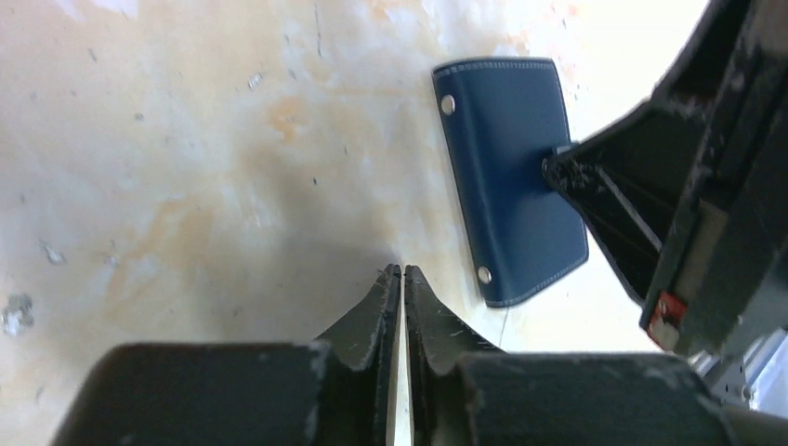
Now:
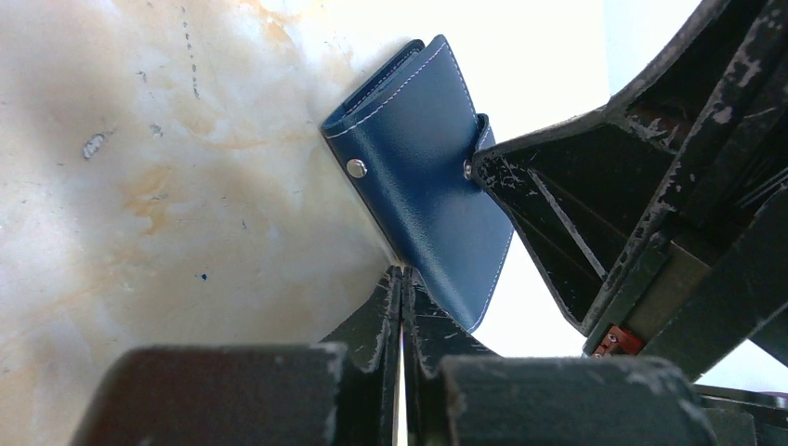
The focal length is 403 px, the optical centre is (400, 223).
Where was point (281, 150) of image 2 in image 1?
[376, 99]
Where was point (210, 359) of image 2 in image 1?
on the gripper
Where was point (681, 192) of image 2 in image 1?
moved
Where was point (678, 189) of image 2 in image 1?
moved
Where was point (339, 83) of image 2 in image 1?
[426, 54]
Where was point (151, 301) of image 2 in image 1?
[279, 189]
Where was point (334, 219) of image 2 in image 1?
[417, 161]
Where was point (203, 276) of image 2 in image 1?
[315, 182]
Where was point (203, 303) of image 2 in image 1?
[313, 200]
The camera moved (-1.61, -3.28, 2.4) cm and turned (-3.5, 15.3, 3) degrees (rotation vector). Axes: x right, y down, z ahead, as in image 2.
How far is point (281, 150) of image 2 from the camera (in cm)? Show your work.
In image 1: (376, 99)
Lens distortion: small
Without the rotation = (376, 99) rotated by (3.5, -15.3, -3) degrees = (254, 68)
Shift in y = 68 - 150 = -82 px
Pixels from centre = 68 - 223 = -155 px
Depth = (focal length * move down - pixels from centre * move ahead) / shift = (403 * (-3.28) - (-155) * 2.4) / (-82) = (-1321.84 - (-372)) / (-82) = -949.84 / (-82) = 11.6 cm
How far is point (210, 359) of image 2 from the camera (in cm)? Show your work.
In image 1: it moves with the camera, so can't triangulate
Estimated depth ~ 3.5 cm
